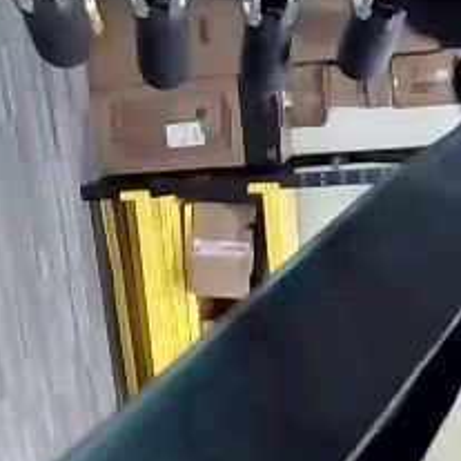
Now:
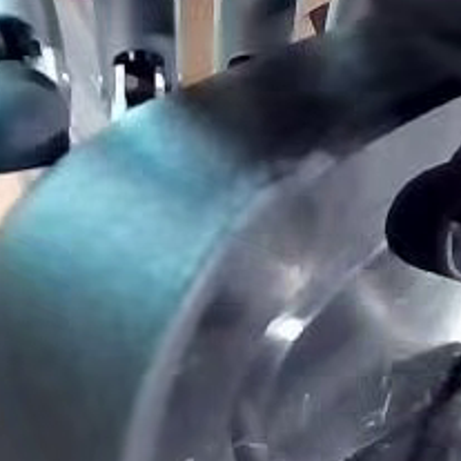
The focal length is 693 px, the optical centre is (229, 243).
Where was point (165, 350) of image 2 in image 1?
moved
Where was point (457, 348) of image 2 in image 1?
out of view
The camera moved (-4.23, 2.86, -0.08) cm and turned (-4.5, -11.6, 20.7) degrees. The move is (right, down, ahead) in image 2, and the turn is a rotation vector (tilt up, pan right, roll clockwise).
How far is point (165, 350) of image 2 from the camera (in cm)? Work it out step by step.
Match in image 1: it moved, so can't triangulate
Depth by eye ≈ 6.7 cm
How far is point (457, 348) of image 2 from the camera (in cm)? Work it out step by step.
Match in image 1: out of view, so can't triangulate
Depth by eye ≈ 21.1 cm
